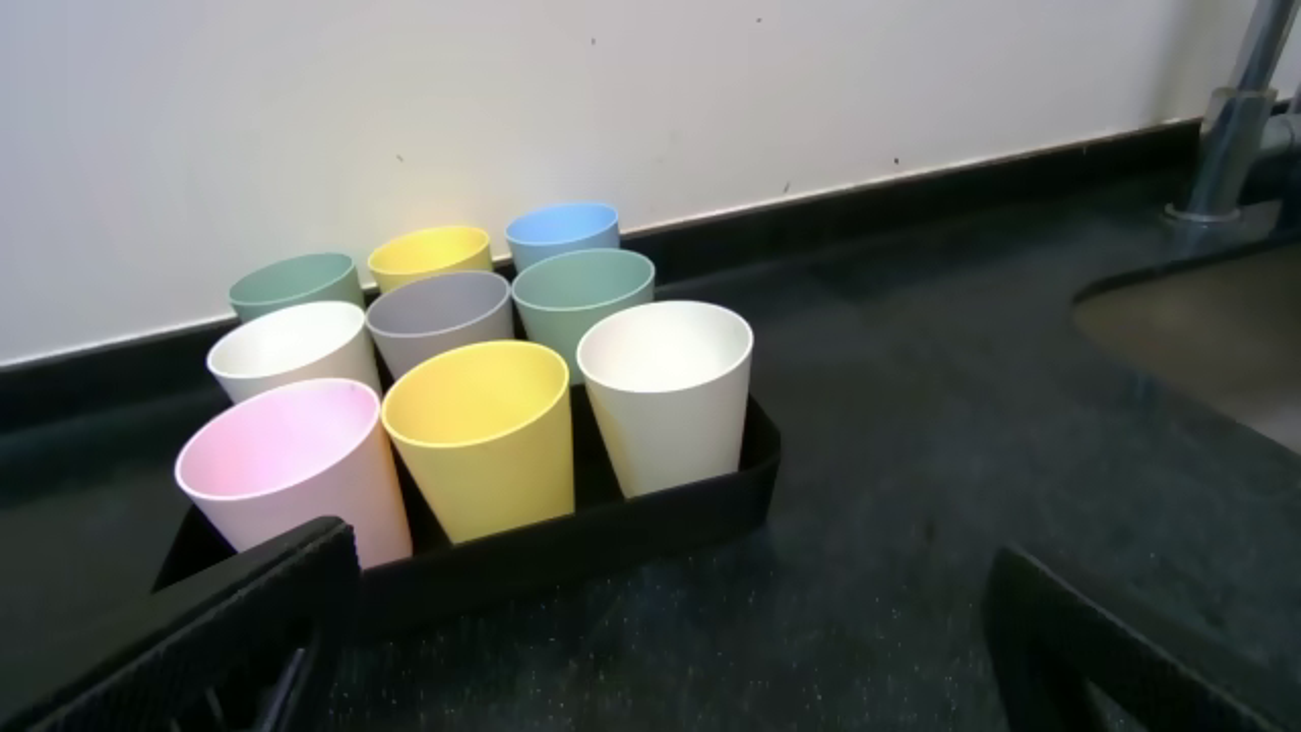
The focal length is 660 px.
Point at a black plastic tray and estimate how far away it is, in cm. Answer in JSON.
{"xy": [421, 588], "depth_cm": 26.2}
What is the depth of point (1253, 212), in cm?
51.6
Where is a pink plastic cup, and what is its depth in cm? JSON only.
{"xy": [314, 436], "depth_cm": 28.7}
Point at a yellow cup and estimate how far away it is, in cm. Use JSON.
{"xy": [476, 405], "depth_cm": 29.4}
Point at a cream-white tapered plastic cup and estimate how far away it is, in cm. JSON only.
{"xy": [665, 352], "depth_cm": 31.0}
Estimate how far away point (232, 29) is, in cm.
37.7
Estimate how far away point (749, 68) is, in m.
0.464
